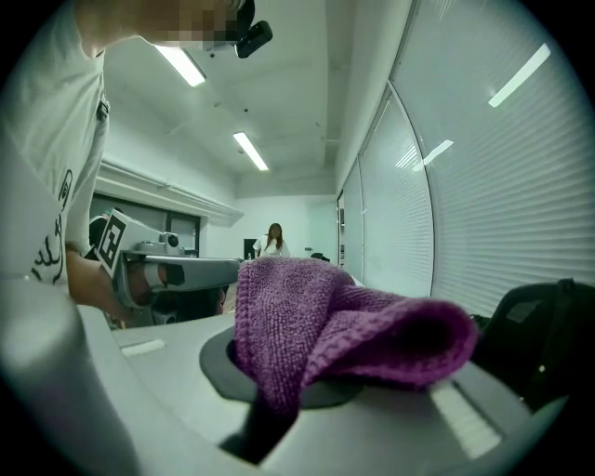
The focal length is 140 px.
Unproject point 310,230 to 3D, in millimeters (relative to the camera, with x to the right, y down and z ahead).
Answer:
(381, -125, 3823)

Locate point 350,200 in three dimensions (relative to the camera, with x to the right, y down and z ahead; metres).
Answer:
(0.945, -0.592, 2.280)

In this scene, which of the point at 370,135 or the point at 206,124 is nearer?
the point at 370,135

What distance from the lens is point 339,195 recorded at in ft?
11.289

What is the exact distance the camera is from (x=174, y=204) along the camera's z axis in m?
2.237

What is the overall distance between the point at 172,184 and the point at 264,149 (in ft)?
7.353

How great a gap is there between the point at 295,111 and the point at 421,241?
2.745 meters

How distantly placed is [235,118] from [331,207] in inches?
121.13

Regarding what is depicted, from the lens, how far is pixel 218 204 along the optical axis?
2.961 meters

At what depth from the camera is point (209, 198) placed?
2615mm

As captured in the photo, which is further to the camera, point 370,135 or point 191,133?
point 191,133

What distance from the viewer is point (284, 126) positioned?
94.77 inches

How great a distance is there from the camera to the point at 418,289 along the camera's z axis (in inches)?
24.89

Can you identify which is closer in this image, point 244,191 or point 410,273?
point 410,273

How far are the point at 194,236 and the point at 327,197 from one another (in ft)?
12.355

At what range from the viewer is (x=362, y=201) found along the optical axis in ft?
5.621

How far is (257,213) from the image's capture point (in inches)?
160.35

